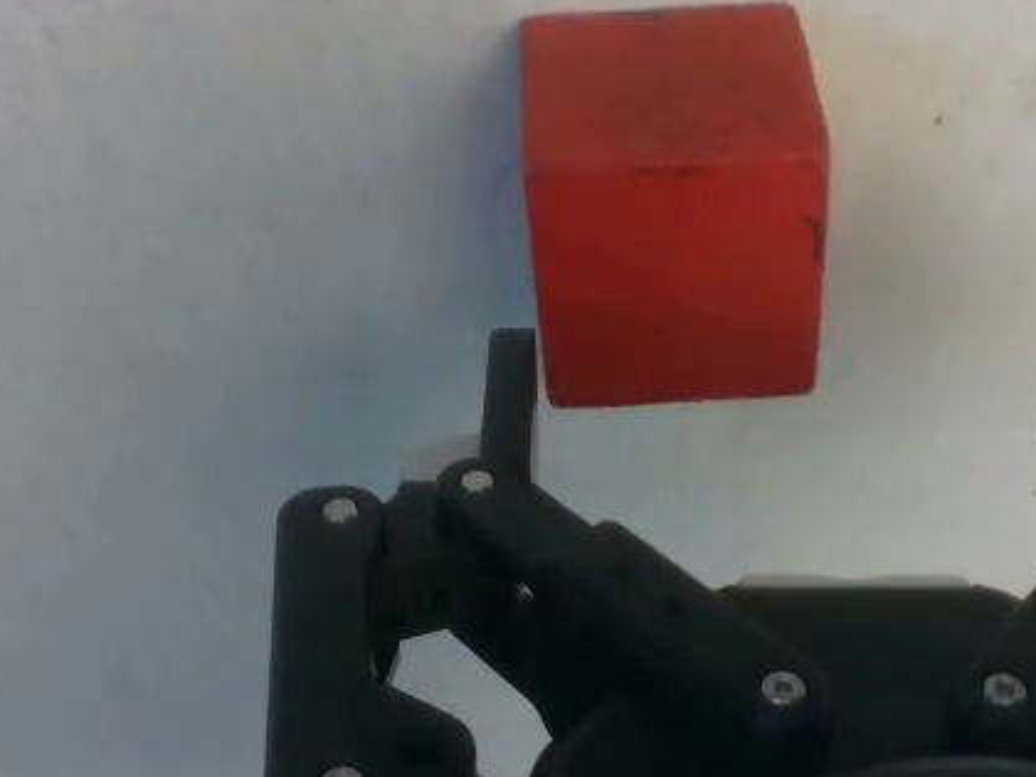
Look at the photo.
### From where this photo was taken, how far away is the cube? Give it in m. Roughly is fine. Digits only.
0.24

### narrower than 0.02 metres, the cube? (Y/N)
N.

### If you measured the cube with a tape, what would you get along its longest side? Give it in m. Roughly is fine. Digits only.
0.07

